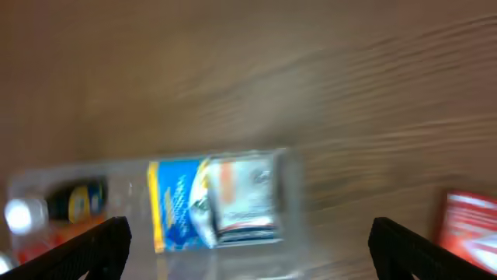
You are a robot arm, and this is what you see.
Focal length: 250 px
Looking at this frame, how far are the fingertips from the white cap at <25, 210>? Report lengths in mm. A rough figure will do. 296 millimeters.
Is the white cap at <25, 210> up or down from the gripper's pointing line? Down.
